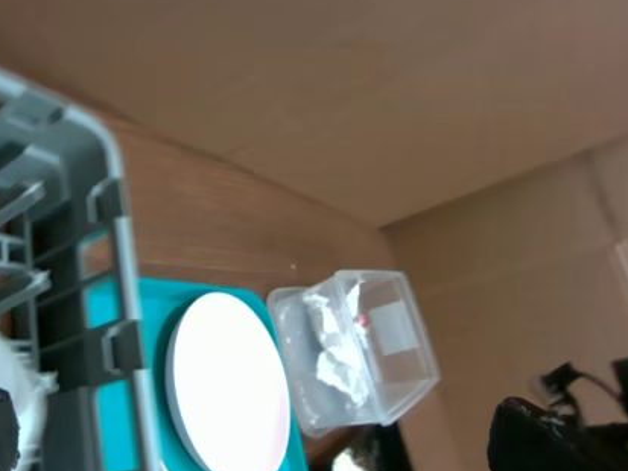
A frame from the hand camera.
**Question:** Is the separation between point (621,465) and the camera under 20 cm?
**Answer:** yes

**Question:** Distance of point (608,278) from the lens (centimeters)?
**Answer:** 110.9 cm

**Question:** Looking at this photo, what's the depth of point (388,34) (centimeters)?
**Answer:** 49.2 cm

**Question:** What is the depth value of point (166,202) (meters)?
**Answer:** 0.514 m

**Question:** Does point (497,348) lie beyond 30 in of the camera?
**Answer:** yes

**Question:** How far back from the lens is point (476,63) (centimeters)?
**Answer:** 60.1 cm

